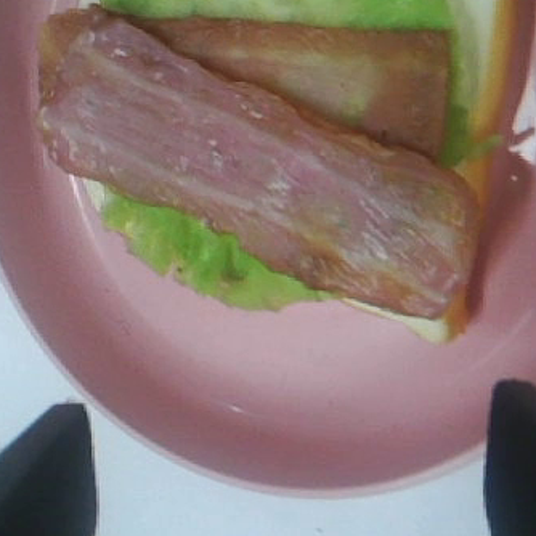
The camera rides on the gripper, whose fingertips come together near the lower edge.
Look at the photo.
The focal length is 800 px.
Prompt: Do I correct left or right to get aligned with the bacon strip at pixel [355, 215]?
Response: right

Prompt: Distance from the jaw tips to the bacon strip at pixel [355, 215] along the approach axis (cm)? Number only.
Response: 9.4

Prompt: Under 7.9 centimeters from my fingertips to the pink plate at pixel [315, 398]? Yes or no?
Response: no

